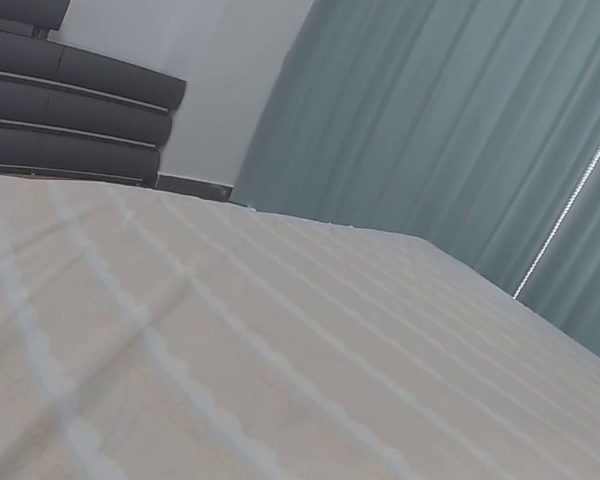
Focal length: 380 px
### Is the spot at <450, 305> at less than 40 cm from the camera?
No.

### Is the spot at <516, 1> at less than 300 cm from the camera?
Yes.

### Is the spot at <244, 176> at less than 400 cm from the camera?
Yes.

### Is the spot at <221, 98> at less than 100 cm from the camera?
No.

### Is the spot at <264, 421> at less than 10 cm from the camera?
No.

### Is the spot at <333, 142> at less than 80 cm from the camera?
No.

